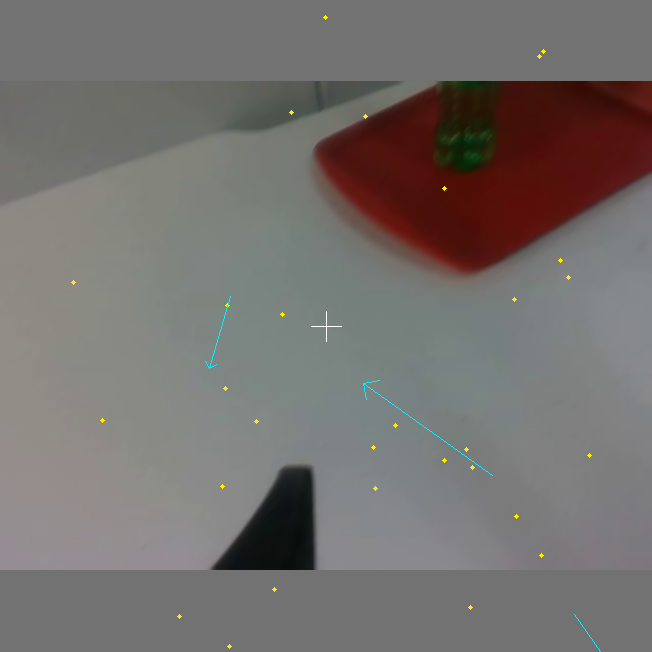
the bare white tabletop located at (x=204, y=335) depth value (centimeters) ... 53.8
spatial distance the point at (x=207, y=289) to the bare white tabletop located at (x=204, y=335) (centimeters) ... 5.6
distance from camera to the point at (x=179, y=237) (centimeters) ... 62.8
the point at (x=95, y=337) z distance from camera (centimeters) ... 54.8
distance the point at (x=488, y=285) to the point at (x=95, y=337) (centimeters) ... 34.6
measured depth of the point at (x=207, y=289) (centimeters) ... 57.5
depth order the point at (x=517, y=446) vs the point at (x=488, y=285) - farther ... point at (x=488, y=285)
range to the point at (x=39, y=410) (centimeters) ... 50.1
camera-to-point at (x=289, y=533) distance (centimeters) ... 9.6
